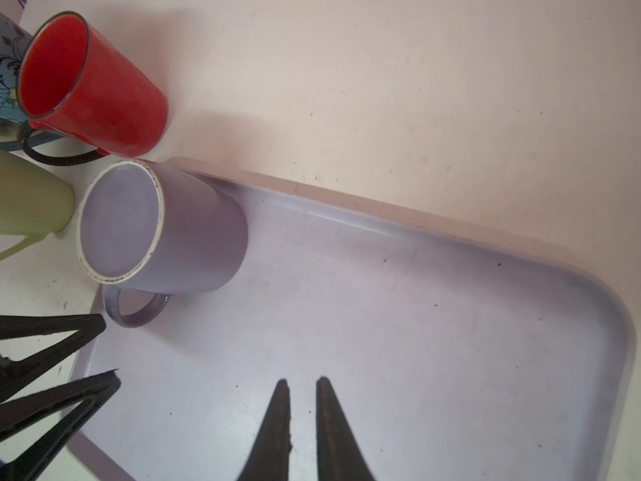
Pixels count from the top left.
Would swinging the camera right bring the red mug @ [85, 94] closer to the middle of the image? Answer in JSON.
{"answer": "no"}
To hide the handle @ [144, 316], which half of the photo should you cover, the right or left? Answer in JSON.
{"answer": "left"}
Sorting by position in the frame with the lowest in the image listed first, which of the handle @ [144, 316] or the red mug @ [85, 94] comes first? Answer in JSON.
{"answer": "the handle"}
